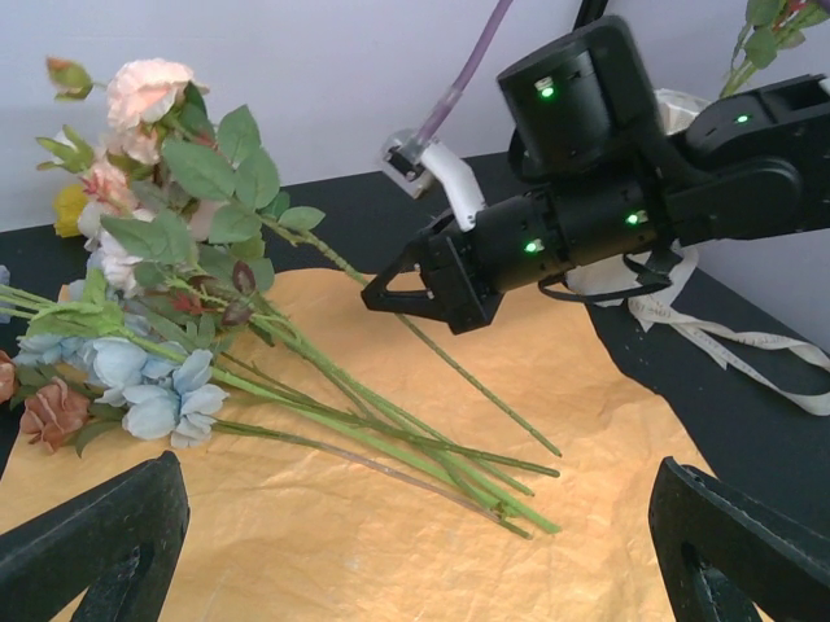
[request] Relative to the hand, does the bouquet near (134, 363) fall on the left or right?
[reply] Left.
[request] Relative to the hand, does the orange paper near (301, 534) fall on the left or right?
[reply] Left.
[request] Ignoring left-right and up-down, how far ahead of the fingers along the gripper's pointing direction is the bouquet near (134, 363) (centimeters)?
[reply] Approx. 25.1 centimeters.
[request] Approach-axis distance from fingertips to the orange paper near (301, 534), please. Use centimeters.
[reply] Approx. 18.2 centimeters.
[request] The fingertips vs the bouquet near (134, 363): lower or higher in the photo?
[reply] Lower.
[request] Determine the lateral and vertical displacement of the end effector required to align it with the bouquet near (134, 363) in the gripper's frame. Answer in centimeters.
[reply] 21.5 centimeters left, 12.5 centimeters down.
